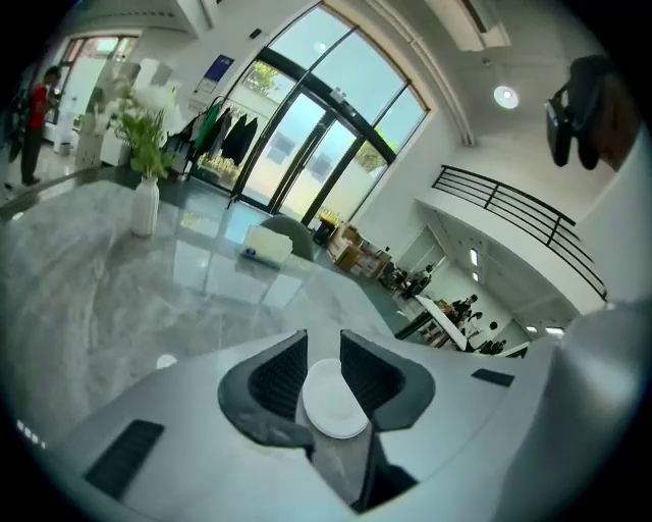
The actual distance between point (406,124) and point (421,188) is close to 1.6 m.
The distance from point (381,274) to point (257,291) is 4.1 m.
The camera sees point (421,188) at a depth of 3.4 m.
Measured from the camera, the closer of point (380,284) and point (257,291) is point (257,291).
